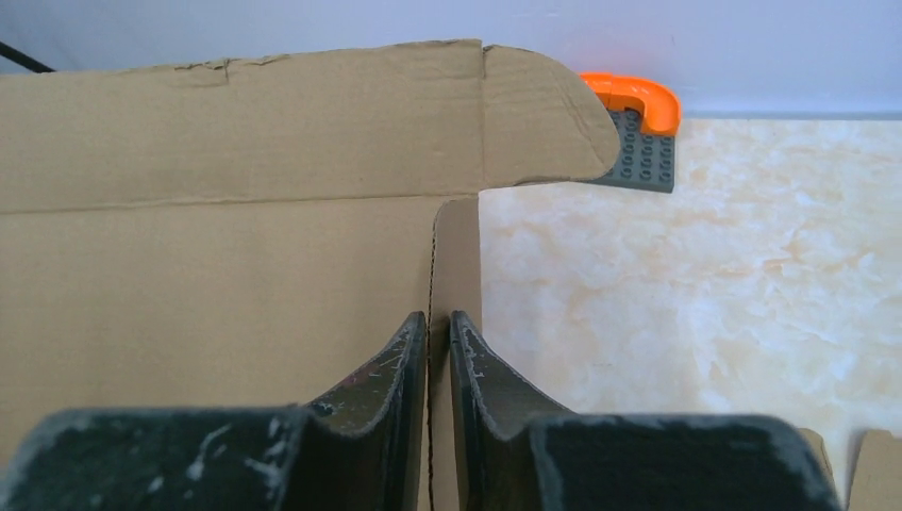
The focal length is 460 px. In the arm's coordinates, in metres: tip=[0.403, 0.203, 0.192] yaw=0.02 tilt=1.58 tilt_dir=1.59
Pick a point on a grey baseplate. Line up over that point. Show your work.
Grey baseplate: pixel (644, 170)
Spot straight below the gripper: (480, 475)
Offset right in the picture: about 0.156 m
Offset up in the picture: about 0.235 m
Picture right, in the arm's axes = (cos(yaw), sin(yaw)) = (cos(0.02), sin(0.02)) = (1.000, 0.020)
Picture up, in the arm's axes = (-sin(yaw), cos(yaw)) = (-0.020, 1.000)
Move = offset right * picture right + offset up * picture up = 0.156 * (1.000, 0.020) + 0.235 * (-0.020, 1.000) = (0.151, 0.238) m
New position = tip + move = (0.403, 0.203) + (0.151, 0.238) = (0.554, 0.441) m
Length of the move = sqrt(0.151^2 + 0.238^2) = 0.282 m
Lined up to begin with (within 0.02 m)? 0.282 >= 0.02, so no
